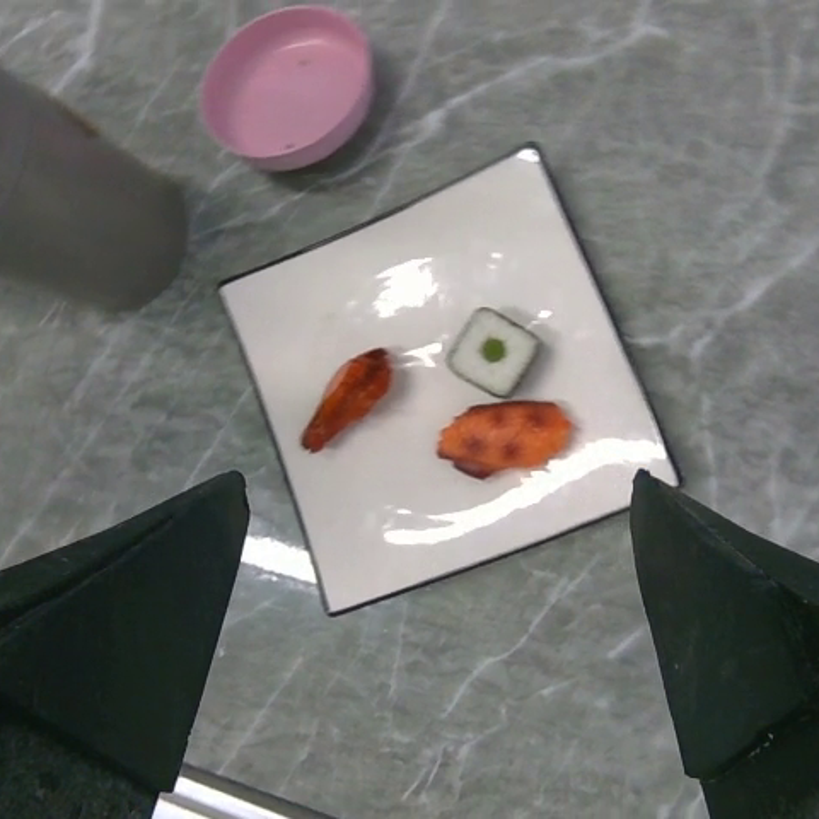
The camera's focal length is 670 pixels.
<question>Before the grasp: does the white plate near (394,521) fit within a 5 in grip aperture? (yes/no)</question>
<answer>No</answer>
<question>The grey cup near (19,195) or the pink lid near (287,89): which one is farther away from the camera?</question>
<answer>pink lid</answer>
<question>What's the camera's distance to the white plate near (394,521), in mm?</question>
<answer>392</answer>
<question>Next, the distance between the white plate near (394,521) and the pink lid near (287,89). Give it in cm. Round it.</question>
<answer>29</answer>
